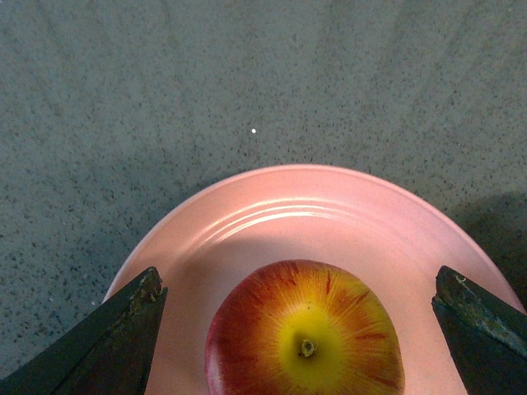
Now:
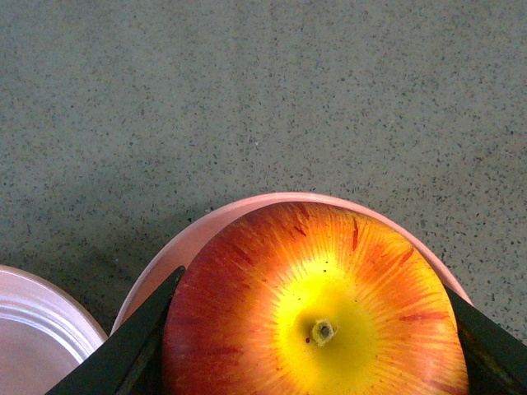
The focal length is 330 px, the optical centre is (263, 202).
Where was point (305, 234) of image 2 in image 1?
moved
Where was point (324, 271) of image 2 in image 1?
moved
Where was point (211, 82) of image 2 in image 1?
[491, 98]
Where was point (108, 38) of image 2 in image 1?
[397, 41]
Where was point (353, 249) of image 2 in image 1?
moved
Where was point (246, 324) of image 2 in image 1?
moved
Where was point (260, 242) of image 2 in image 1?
moved
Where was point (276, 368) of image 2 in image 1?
moved
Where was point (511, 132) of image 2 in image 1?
out of view
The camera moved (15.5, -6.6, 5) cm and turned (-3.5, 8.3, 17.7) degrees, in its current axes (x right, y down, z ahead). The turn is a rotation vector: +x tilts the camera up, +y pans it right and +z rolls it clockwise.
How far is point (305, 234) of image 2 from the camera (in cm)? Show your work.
In image 1: it moved, so can't triangulate
Estimated depth ≈ 7.3 cm
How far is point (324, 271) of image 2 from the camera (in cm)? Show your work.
In image 1: it moved, so can't triangulate
Estimated depth ≈ 7.1 cm
